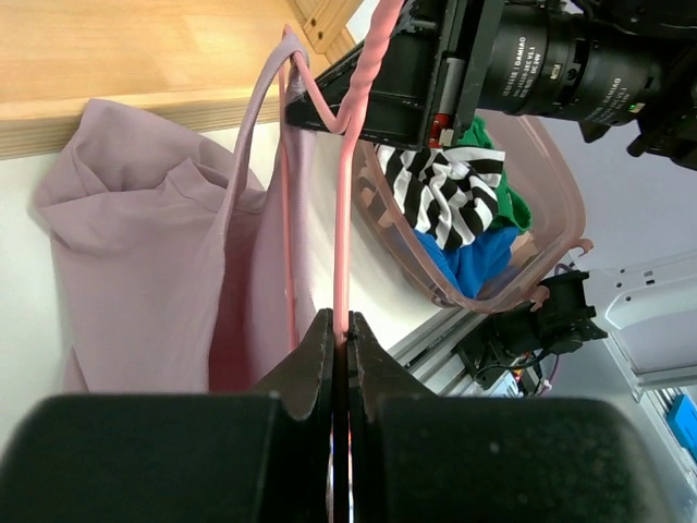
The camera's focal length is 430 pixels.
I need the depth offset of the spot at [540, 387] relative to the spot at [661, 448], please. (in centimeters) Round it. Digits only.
-14
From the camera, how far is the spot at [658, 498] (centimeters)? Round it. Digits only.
3
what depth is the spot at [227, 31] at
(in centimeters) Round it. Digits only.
54
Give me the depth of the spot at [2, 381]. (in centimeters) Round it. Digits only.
30
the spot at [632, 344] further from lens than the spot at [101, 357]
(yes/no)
Yes
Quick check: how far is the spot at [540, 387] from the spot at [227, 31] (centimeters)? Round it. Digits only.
65
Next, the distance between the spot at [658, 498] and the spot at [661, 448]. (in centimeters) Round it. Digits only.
95
